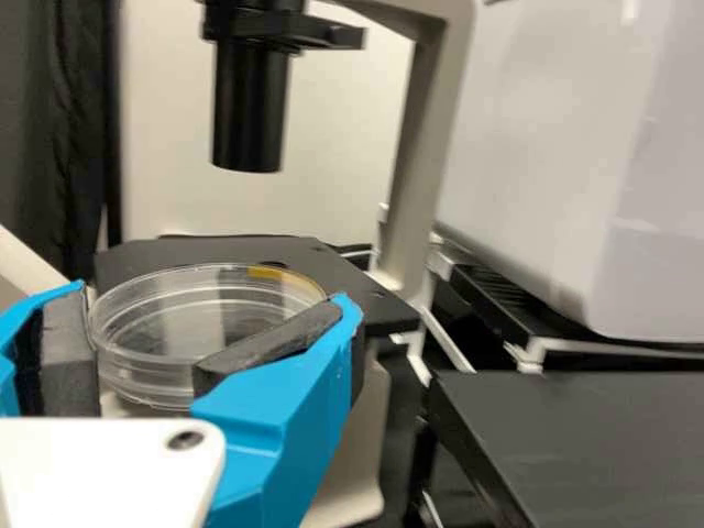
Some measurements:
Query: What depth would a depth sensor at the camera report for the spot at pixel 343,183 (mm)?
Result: 1064
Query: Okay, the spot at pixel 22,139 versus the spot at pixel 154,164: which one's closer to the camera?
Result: spot at pixel 22,139
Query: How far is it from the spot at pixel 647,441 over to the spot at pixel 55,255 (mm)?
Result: 998
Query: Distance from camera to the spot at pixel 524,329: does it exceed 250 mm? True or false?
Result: true
